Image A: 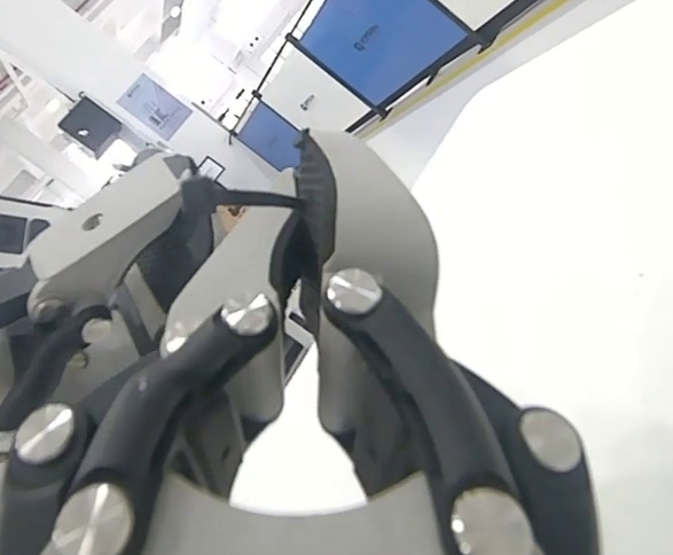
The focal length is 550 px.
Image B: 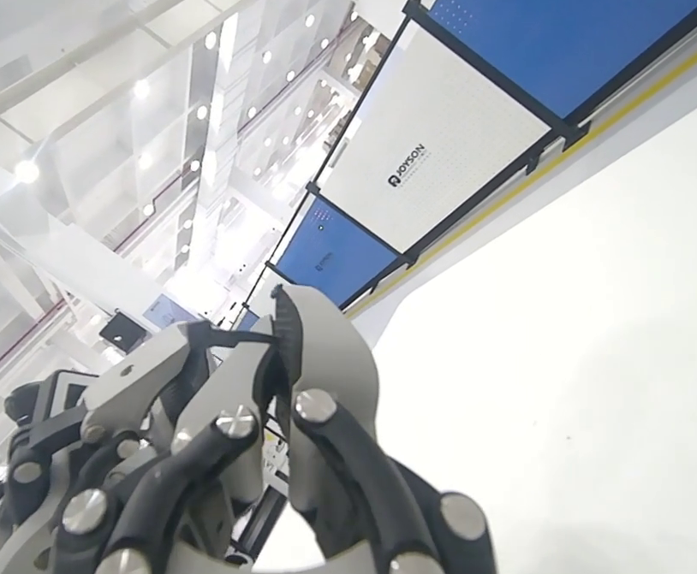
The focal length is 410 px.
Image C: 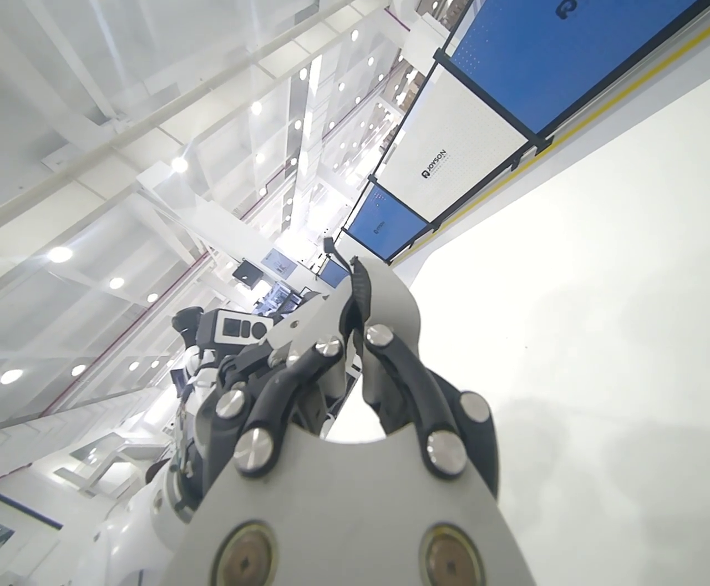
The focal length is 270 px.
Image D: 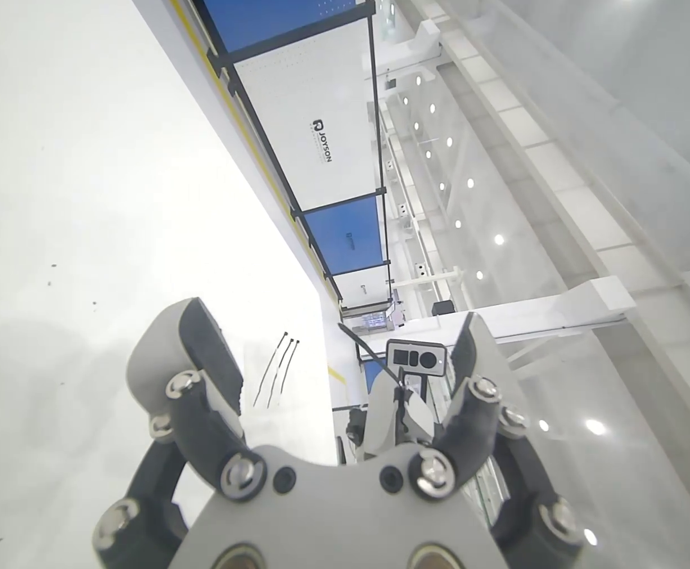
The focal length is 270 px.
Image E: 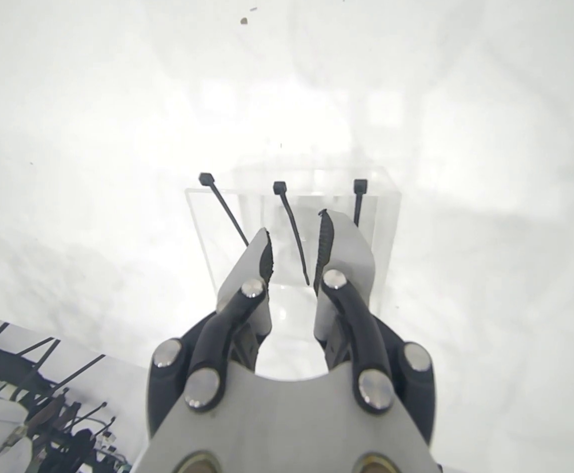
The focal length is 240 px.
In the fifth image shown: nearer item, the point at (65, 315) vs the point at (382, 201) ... The point at (382, 201).
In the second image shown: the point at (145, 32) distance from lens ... 574 cm.
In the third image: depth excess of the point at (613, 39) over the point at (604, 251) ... 119 cm.
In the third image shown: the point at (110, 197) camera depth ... 421 cm.
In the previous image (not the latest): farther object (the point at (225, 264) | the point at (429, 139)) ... The point at (429, 139).
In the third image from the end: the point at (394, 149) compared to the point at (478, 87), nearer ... The point at (478, 87).
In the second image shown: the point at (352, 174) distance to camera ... 291 cm.
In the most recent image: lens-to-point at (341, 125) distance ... 11 cm.
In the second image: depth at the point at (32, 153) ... 465 cm.
